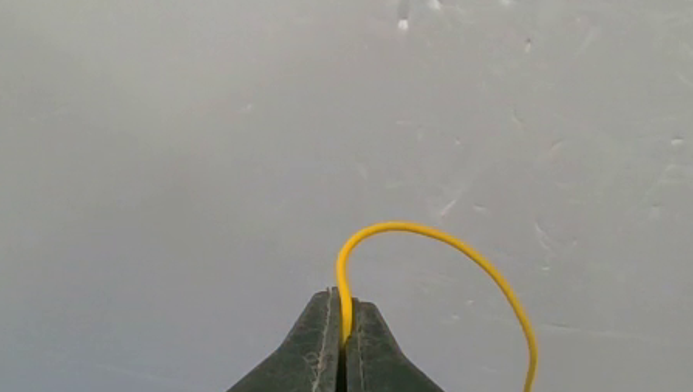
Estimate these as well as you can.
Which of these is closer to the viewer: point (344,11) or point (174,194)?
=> point (344,11)
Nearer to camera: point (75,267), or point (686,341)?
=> point (686,341)
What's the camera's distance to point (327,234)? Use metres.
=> 0.318
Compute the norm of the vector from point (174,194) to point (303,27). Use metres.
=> 0.108
